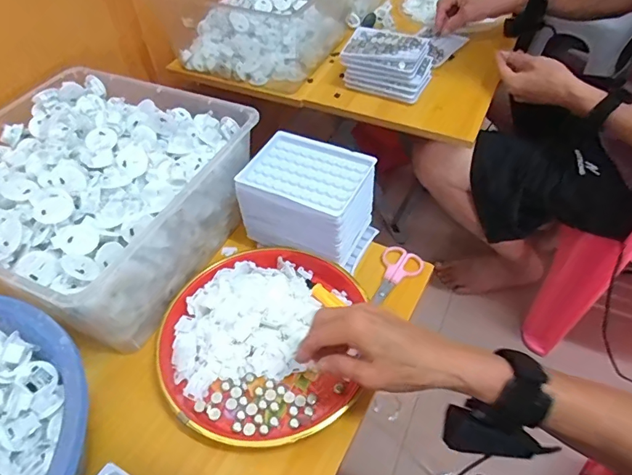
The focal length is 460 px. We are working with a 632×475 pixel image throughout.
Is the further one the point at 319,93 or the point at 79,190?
the point at 319,93

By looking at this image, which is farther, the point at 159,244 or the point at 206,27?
the point at 206,27

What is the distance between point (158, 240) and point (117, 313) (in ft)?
0.259

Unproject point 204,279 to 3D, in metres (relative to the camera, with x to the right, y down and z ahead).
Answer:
(-0.125, 0.047, 0.515)

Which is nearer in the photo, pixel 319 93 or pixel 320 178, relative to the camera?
pixel 320 178

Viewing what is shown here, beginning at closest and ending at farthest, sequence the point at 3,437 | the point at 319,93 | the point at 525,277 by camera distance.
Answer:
the point at 3,437, the point at 319,93, the point at 525,277

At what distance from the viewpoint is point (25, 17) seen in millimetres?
711

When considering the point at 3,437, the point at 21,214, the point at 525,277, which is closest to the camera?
the point at 3,437

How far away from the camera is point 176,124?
1.734 feet

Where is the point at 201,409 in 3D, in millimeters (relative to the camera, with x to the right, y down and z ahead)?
(-110, 164, 438)

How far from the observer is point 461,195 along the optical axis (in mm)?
856

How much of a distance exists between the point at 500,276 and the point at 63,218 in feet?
3.099

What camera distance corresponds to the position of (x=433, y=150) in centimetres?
80.7

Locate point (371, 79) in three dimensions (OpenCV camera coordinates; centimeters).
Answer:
(9.3, -26.4, 76.6)

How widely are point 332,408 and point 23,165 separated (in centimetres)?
40.8

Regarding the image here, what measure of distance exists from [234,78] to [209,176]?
410mm

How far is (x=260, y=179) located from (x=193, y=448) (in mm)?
276

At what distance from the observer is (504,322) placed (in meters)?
1.060

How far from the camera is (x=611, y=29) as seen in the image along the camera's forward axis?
1351mm

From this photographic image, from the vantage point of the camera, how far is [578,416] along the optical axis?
331mm

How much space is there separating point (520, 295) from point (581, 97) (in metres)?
0.533

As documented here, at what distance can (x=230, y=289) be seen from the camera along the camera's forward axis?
504 mm

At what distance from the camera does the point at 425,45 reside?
0.772 m
